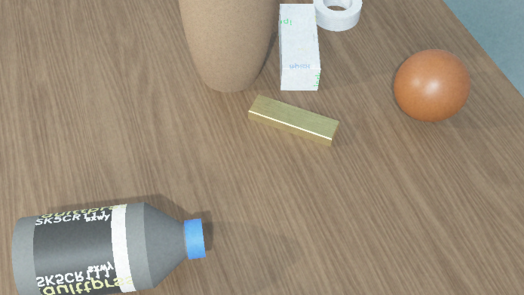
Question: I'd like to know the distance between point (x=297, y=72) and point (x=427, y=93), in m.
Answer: 0.121

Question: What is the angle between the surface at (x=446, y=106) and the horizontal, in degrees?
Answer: 76

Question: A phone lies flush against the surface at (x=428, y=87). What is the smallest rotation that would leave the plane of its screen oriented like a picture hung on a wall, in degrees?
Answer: 40

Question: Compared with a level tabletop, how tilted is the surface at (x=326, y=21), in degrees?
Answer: 90

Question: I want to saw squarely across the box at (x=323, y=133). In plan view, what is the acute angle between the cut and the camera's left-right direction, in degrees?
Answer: 69

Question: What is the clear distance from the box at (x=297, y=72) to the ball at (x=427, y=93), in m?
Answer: 0.069

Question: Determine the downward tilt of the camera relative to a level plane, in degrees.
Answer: 53

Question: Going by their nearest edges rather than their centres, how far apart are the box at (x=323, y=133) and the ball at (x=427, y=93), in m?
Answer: 0.056

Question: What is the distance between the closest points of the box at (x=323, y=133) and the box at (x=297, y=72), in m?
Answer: 0.023

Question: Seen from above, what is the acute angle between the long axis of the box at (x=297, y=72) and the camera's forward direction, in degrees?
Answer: 3

